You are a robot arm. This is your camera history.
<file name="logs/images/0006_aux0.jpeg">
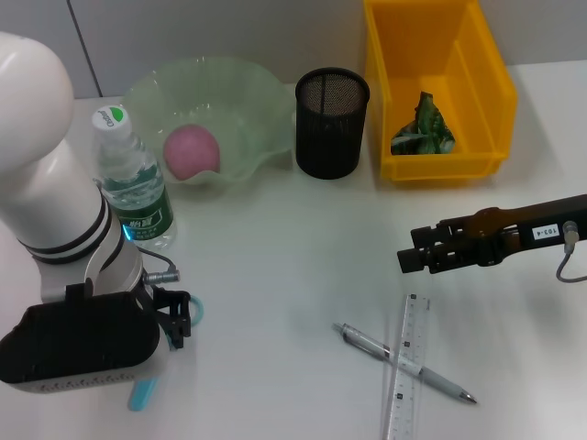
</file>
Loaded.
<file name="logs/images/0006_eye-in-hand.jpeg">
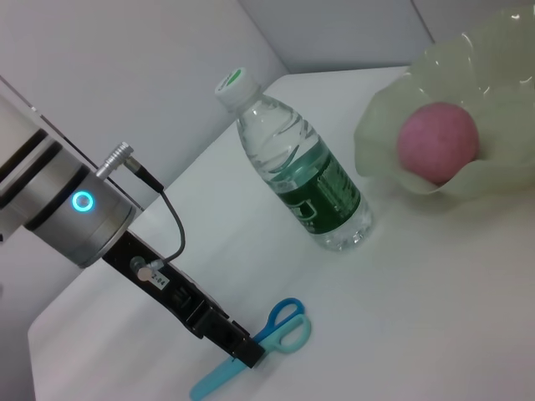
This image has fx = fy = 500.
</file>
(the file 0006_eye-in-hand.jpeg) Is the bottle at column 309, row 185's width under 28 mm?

no

